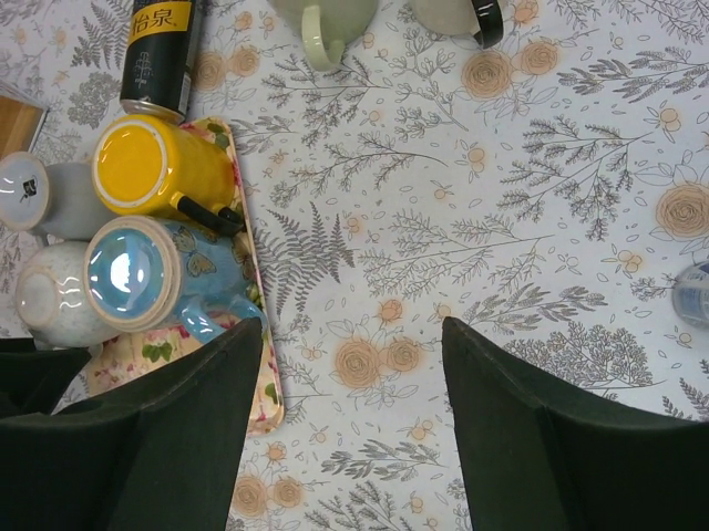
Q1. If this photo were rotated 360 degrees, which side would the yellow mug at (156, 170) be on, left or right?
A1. left

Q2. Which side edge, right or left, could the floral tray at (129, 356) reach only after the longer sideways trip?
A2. right

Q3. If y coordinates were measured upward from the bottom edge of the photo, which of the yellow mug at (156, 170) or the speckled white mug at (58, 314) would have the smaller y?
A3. the speckled white mug

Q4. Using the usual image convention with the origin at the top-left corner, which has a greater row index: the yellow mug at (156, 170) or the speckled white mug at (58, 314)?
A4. the speckled white mug

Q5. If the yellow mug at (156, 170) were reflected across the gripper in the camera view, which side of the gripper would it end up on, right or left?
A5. right

